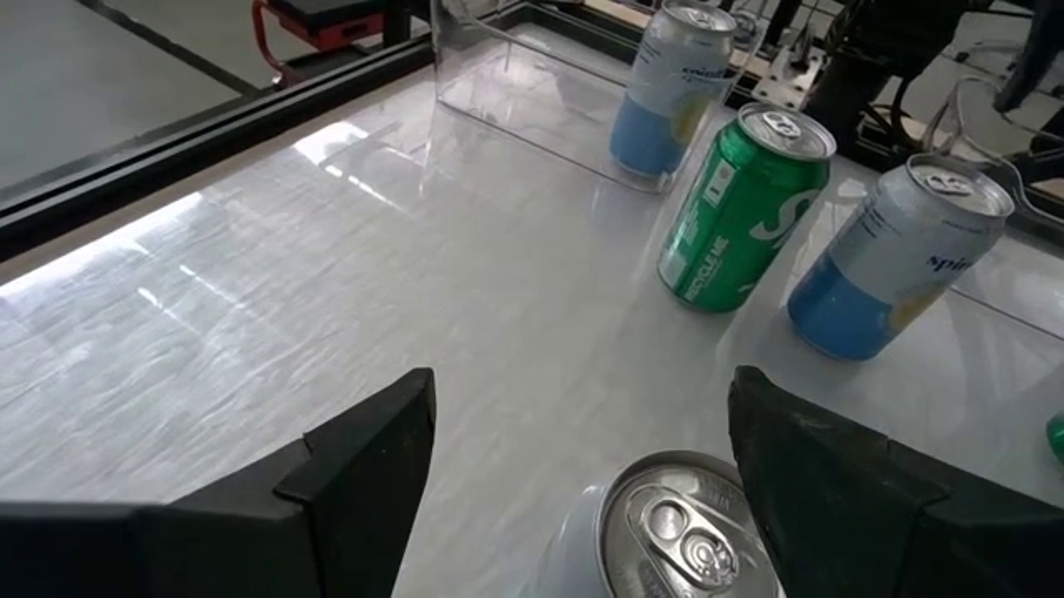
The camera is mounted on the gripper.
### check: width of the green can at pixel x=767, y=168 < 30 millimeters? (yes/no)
No.

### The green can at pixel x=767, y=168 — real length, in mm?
My estimate is 126 millimeters.

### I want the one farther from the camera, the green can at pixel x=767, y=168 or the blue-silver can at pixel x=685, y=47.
Farther: the blue-silver can

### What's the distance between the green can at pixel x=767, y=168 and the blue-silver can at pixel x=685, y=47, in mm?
Around 140 millimeters, point to point.

